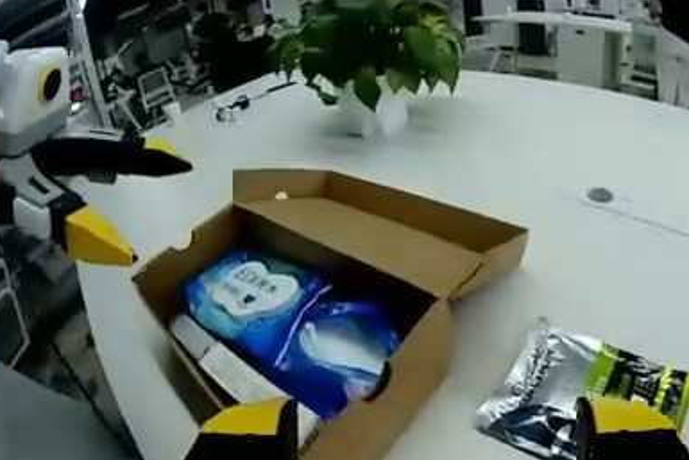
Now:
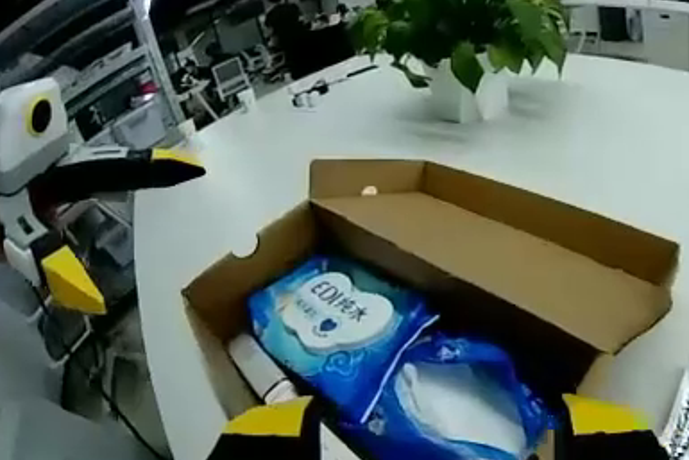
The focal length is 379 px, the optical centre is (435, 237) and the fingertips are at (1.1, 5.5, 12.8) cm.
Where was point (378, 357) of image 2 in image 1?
[286, 318]
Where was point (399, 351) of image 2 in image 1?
[301, 312]
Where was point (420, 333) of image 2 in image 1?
[317, 299]
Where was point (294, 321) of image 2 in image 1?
[222, 299]
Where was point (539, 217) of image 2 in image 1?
[417, 213]
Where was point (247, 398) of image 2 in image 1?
[186, 363]
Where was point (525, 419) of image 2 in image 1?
[388, 349]
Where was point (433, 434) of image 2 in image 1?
[325, 363]
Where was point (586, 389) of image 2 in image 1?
[426, 325]
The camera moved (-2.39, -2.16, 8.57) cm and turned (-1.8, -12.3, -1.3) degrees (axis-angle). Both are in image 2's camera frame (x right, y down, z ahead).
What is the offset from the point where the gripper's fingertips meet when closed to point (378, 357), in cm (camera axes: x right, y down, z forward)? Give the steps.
Match in image 1: (286, 318)
Lens distortion: small
Corrected for the turn = (286, 318) rotated by (1.8, 12.3, 1.3) degrees = (373, 299)
Disparity in y = 299 - 357 = -58 px
Pixels from centre = 299 - 237 = 62 px
Depth = (focal length * move down - pixels from centre * move ahead) / disparity = (379 * (-2.16) - 62 * 8.57) / (-58) = (-818.64 - 531.34) / (-58) = -1349.98 / (-58) = 23.3 cm
Right of the camera ~ -3.7 cm
Down from the camera ~ 7.7 cm
From the fingertips = (right, down, depth) - fingertips = (-3.7, 7.7, 23.3) - (1.1, 5.5, 12.8) = (-4.8, 2.2, 10.5) cm
Between the fingers? no
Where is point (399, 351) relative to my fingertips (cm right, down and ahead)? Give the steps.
Match in image 1: (301, 312)
Lens distortion: small
Corrected for the turn = (301, 312) rotated by (1.8, 12.3, 1.3) degrees = (386, 294)
Disparity in y = 294 - 351 = -57 px
Pixels from centre = 294 - 237 = 57 px
Depth = (focal length * move down - pixels from centre * move ahead) / disparity = (379 * (-2.16) - 57 * 8.57) / (-57) = (-818.64 - 488.49) / (-57) = -1307.13 / (-57) = 22.9 cm
Right of the camera ~ -2.2 cm
Down from the camera ~ 7.2 cm
From the fingertips = (right, down, depth) - fingertips = (-2.2, 7.2, 22.9) - (1.1, 5.5, 12.8) = (-3.3, 1.7, 10.1) cm
Between the fingers? no
